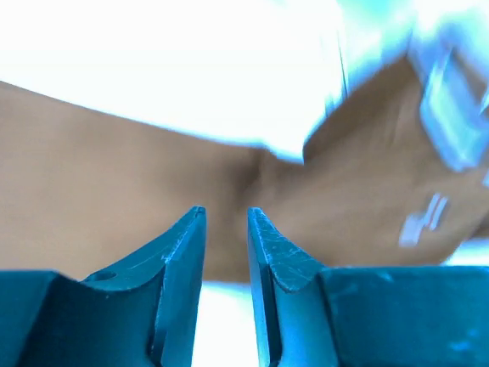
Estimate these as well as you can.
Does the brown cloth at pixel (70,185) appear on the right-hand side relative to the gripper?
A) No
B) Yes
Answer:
A
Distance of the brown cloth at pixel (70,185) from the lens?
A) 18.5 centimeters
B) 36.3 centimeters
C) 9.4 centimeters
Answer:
B
